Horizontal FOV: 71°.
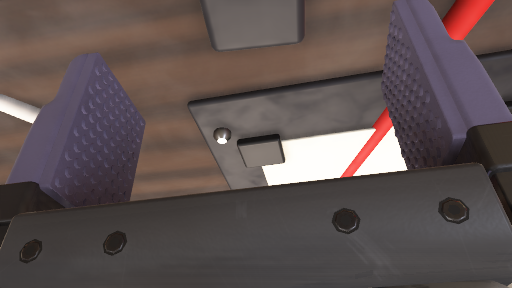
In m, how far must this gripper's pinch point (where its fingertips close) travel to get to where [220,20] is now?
0.093

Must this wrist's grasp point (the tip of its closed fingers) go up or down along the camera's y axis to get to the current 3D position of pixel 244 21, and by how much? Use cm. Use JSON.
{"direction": "up", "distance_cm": 4.5}

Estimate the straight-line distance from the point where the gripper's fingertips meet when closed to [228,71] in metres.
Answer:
0.148

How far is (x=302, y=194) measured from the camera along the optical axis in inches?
2.64

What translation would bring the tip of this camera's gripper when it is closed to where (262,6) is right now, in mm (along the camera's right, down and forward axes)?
(6, -51, 73)

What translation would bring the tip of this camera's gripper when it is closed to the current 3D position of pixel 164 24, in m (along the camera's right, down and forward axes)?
(-0.058, -0.053, 0.109)

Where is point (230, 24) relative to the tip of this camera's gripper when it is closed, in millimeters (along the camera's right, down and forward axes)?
(-12, -44, 82)

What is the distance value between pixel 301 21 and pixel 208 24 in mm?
55

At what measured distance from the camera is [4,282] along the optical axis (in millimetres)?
68

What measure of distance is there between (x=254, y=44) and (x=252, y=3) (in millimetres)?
28

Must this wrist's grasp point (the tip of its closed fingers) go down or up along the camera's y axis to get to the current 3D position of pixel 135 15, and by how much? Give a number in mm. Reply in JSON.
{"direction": "up", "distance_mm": 57}

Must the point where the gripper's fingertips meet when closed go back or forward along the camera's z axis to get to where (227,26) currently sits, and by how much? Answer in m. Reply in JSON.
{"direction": "forward", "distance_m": 0.083}

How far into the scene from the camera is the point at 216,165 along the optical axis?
0.376m

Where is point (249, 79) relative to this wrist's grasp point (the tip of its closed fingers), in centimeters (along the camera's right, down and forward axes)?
(-0.3, -2.4, 15.1)

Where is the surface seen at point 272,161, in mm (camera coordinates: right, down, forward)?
(16, 17, 342)

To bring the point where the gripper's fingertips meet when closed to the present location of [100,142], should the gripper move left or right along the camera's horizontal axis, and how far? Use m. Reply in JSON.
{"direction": "left", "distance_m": 0.046}

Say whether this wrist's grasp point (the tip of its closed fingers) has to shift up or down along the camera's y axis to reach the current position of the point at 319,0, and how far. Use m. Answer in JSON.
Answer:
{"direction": "up", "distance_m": 0.064}

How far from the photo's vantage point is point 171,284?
0.062 m

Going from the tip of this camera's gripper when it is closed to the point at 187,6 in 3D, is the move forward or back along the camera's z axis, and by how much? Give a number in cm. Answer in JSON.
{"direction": "forward", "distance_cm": 9.9}

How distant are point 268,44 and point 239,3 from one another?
0.033 m
